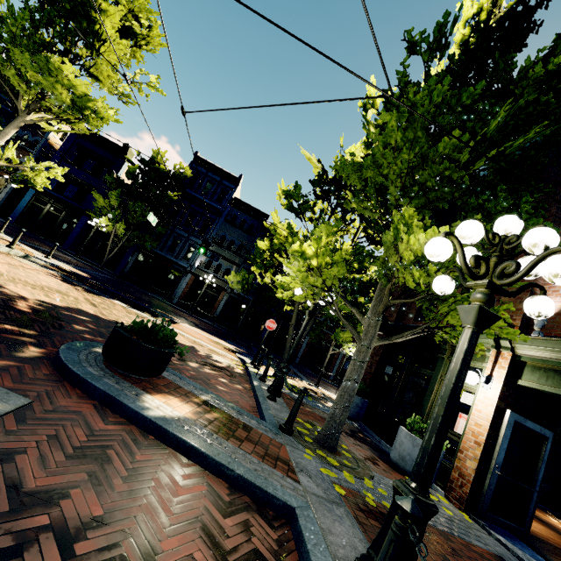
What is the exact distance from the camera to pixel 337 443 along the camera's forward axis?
5.49 metres

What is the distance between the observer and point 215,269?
92.5 feet

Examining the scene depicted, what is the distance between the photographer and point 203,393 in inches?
203

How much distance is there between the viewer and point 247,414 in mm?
5164

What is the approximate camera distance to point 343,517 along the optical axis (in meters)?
3.25

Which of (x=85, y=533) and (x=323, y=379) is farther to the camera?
(x=323, y=379)

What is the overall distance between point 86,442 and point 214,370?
5.52m

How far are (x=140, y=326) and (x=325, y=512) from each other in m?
3.60

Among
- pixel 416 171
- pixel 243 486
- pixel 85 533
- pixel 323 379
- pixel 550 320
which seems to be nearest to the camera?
pixel 85 533

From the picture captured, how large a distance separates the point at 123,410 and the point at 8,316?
310cm

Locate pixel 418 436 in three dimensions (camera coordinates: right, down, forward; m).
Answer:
(3.38, 3.81, 6.88)

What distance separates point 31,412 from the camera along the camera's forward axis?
2.68 m

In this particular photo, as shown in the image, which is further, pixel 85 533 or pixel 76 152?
pixel 76 152

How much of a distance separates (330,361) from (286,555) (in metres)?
27.8

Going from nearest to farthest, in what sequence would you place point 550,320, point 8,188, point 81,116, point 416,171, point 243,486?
1. point 243,486
2. point 416,171
3. point 550,320
4. point 81,116
5. point 8,188

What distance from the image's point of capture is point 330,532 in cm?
284

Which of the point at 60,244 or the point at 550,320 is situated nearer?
the point at 550,320

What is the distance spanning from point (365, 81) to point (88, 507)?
203 inches

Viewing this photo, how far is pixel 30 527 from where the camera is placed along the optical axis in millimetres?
1689

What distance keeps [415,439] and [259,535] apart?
17.5 feet

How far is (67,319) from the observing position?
602 centimetres

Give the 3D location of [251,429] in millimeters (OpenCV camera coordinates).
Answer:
(-483, 2456, 4609)

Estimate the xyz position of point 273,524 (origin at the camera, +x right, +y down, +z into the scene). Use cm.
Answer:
(-7, 243, 279)
